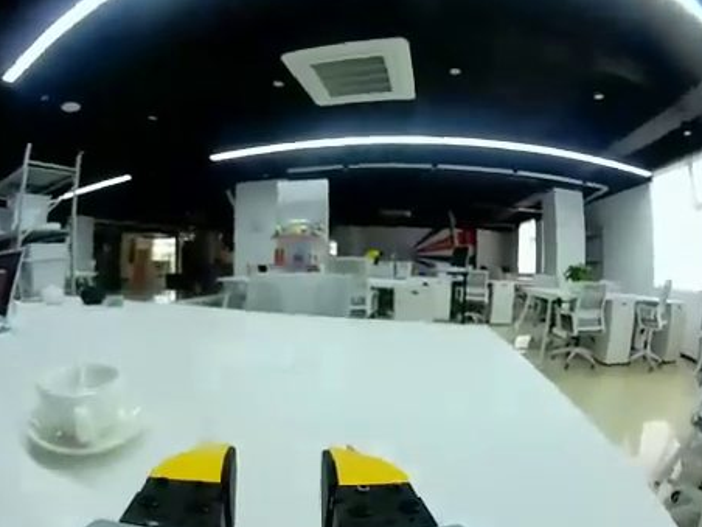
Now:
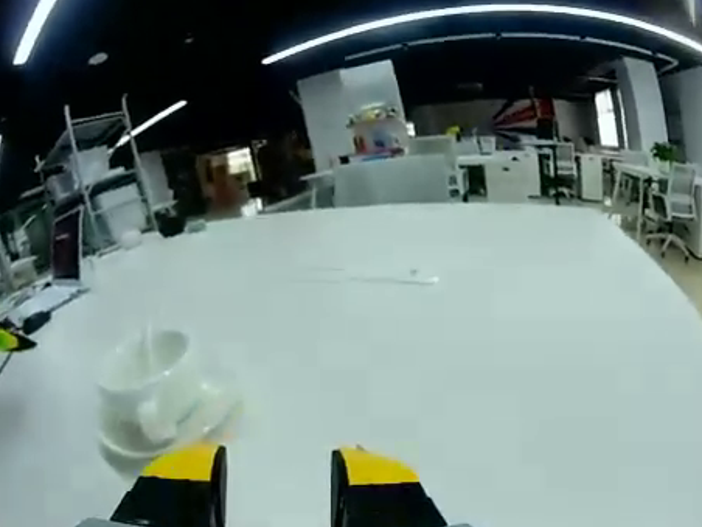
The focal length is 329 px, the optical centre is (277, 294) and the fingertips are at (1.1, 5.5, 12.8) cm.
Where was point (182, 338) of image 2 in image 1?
[113, 371]
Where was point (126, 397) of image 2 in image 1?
[61, 402]
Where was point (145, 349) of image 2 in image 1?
[78, 373]
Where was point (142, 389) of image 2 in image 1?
[76, 398]
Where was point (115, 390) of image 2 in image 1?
[53, 395]
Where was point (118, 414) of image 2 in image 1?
[50, 415]
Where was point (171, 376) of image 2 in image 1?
[100, 396]
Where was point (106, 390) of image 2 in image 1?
[45, 393]
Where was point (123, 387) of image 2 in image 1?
[60, 393]
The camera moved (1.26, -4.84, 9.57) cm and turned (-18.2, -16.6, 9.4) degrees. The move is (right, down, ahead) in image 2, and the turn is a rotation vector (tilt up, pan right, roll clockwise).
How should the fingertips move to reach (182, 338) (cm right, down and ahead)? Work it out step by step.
In image 1: (113, 371)
Lens distortion: too large to triangulate
Depth by eye: about 29.5 cm
Right of the camera: about -8.8 cm
Down from the camera: about 4.1 cm
From the fingertips = (right, down, depth) - fingertips = (-8.8, 4.1, 29.5) - (1.1, 5.5, 12.8) = (-9.9, -1.4, 16.7) cm
Between the fingers? no
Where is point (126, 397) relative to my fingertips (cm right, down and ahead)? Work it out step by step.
In image 1: (61, 402)
Lens distortion: too large to triangulate
Depth by eye: about 23.2 cm
Right of the camera: about -11.9 cm
Down from the camera: about 8.1 cm
From the fingertips = (right, down, depth) - fingertips = (-11.9, 8.1, 23.2) - (1.1, 5.5, 12.8) = (-13.0, 2.6, 10.4) cm
Between the fingers? no
